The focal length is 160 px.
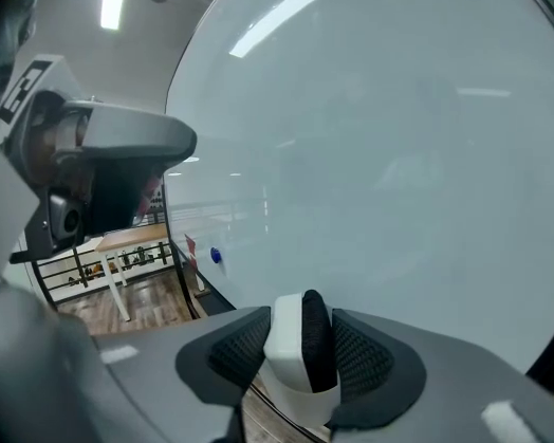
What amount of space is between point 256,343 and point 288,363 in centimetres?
2.4

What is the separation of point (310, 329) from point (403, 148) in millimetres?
124

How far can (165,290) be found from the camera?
71.57 inches

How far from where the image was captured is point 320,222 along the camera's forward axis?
117 millimetres

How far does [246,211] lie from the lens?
0.192m

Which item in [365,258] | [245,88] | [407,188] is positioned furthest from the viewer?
[245,88]

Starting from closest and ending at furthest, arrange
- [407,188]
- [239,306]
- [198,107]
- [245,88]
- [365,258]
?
[407,188]
[365,258]
[245,88]
[239,306]
[198,107]

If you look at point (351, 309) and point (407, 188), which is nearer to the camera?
point (407, 188)

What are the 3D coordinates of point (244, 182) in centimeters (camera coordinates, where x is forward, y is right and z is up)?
(18.7, -3.8, 4.6)

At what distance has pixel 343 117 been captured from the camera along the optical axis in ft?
0.300

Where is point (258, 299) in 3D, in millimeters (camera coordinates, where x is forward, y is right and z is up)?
(205, -27, -107)

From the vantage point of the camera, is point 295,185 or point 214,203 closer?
point 295,185

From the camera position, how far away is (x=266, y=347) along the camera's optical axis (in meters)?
0.088

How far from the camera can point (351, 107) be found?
86 millimetres

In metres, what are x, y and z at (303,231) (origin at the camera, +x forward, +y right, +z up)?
(0.130, 0.022, -0.008)

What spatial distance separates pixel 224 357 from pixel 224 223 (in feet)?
0.656

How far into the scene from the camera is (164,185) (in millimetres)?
853

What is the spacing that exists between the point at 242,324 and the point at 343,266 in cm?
7.7

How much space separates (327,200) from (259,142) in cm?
9.8

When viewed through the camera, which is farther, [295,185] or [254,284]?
[254,284]

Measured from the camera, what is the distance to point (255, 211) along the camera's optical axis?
0.584 ft

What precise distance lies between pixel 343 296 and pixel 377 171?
0.305 ft

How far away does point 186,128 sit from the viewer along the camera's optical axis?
0.101 metres
